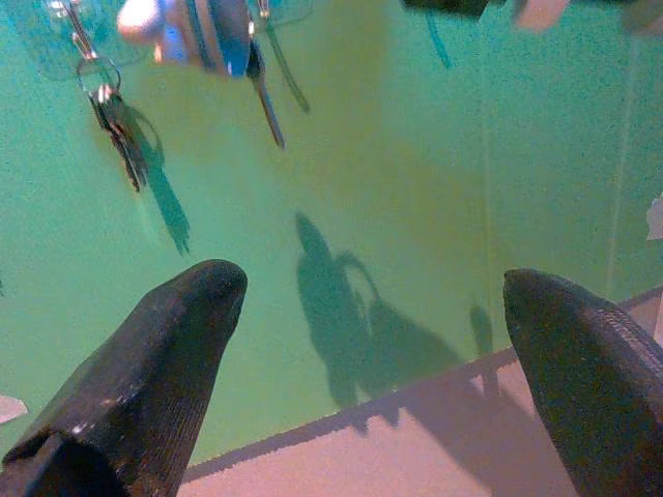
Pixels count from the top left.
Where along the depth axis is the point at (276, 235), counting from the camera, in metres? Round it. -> approx. 0.28 m
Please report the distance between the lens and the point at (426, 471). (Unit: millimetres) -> approx. 454 mm
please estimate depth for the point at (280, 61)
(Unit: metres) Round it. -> approx. 0.24 m
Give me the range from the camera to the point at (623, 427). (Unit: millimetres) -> approx. 63 mm
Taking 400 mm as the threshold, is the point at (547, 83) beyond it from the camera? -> no
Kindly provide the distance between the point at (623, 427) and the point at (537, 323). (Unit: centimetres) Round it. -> approx. 3 cm
